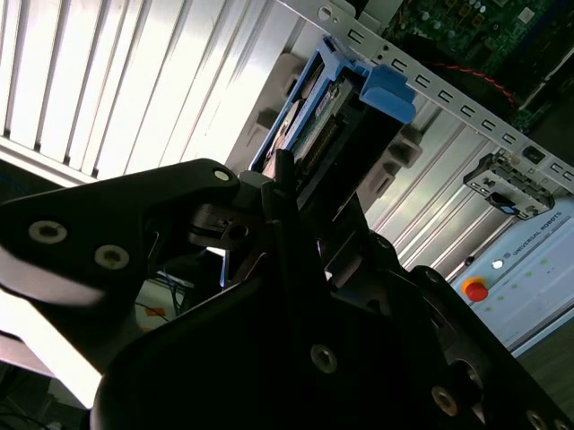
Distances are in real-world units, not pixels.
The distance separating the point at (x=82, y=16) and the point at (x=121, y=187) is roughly 0.421 m.
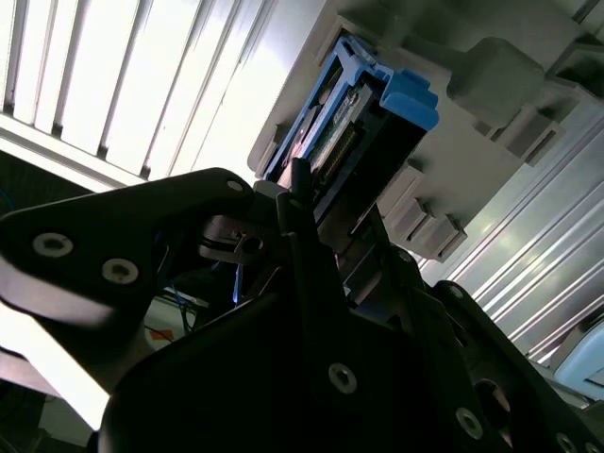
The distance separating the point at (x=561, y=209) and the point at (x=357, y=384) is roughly 0.363 m.
